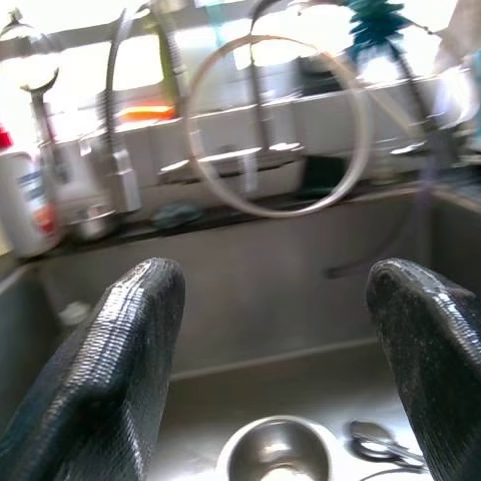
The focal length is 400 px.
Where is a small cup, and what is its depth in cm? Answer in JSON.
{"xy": [278, 451], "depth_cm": 43.2}
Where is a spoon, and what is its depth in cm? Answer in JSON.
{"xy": [382, 447], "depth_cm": 42.8}
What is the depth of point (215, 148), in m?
0.559
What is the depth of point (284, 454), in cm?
43.0
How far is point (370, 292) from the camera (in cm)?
10.1
